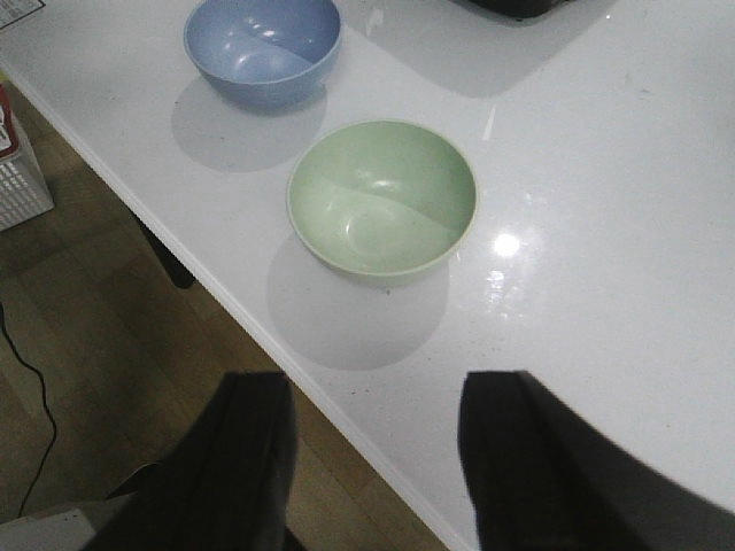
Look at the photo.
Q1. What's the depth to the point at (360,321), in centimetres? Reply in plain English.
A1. The camera sees the point at (360,321) at a depth of 40.7 centimetres.

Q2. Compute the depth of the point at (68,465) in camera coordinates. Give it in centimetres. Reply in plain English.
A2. The camera is separated from the point at (68,465) by 111.4 centimetres.

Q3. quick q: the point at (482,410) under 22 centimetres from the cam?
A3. Yep.

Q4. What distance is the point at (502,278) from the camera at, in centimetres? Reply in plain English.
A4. Relative to the camera, the point at (502,278) sits at a depth of 42.2 centimetres.

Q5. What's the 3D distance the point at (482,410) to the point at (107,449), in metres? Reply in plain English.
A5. The distance separating the point at (482,410) and the point at (107,449) is roughly 1.208 metres.

